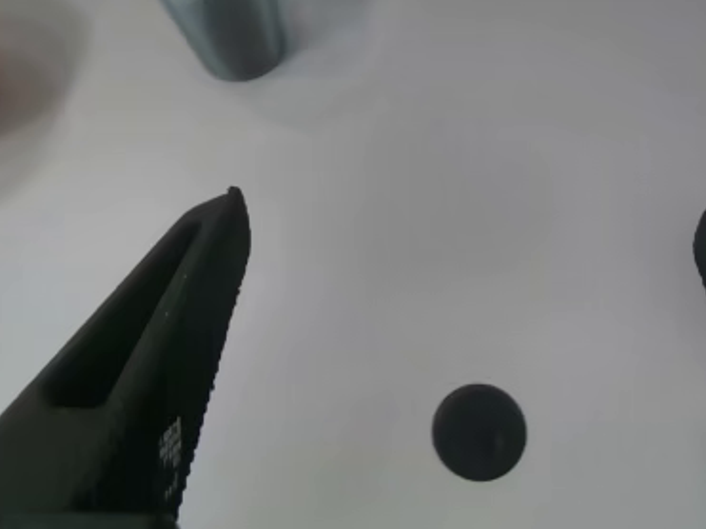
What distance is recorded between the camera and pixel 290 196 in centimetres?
45.4

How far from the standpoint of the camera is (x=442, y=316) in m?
0.41

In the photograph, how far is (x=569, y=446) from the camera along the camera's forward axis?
37.2 cm

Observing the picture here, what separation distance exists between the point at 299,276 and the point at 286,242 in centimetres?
2.8

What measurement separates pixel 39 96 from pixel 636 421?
0.50 metres

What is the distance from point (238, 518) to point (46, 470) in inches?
13.25

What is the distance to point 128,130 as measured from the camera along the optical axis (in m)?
0.49

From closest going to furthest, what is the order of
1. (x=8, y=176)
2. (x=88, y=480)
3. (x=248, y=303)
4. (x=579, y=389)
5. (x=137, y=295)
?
(x=88, y=480)
(x=137, y=295)
(x=579, y=389)
(x=248, y=303)
(x=8, y=176)

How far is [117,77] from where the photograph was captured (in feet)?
1.67

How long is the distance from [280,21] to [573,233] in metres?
0.27

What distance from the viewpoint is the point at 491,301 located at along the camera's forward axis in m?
0.41

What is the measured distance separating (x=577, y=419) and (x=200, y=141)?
334 millimetres

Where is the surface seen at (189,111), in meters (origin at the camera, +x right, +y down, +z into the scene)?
(-0.124, -0.118, 0.490)

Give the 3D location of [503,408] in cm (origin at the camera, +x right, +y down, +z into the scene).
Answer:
(9.6, 9.1, 38.4)

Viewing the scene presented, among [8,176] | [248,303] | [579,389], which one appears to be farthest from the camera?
[8,176]

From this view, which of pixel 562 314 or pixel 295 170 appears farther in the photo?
pixel 295 170

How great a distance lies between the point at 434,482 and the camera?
1.229 ft

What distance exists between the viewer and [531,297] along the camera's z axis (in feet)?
1.33

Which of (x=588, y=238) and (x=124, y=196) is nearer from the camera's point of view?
(x=588, y=238)

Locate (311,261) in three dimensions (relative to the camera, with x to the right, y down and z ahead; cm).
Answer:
(-2.7, -0.2, 43.5)

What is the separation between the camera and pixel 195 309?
3.85 inches

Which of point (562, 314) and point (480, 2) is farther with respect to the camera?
point (480, 2)

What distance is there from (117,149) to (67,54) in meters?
0.11
